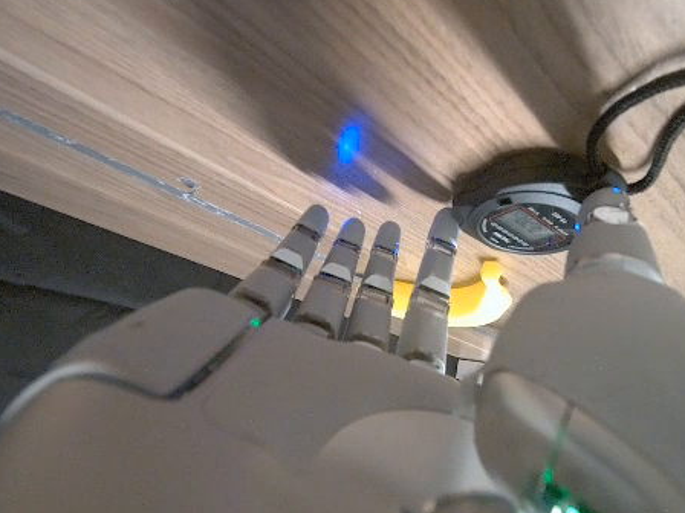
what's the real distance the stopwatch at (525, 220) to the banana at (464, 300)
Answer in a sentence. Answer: They're about 16.9 cm apart.
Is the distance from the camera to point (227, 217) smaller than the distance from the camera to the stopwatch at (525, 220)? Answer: nope
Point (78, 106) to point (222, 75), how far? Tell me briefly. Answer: Somewhere around 11.1 cm.
